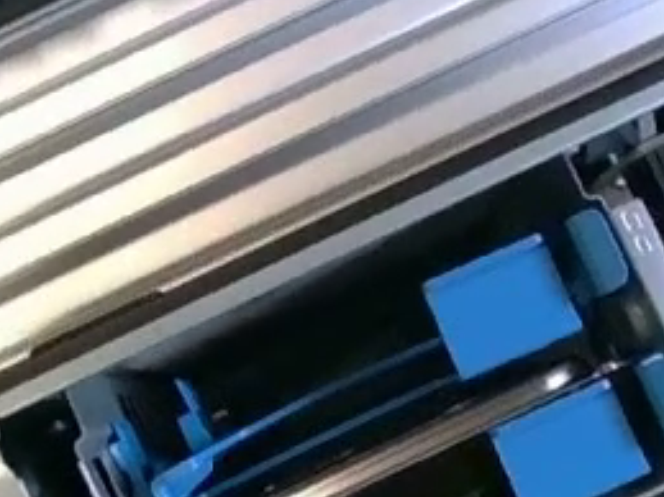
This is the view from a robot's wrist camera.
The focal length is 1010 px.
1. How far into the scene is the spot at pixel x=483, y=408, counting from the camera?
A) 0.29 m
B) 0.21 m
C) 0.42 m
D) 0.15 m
B
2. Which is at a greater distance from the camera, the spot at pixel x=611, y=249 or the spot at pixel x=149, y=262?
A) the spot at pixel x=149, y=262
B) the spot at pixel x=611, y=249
A
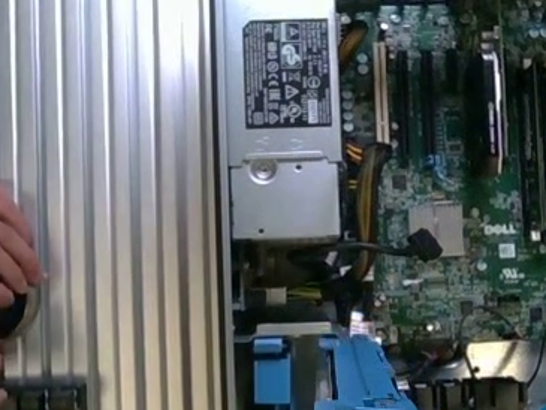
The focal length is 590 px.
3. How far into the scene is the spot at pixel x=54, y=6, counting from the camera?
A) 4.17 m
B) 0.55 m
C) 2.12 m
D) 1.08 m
B
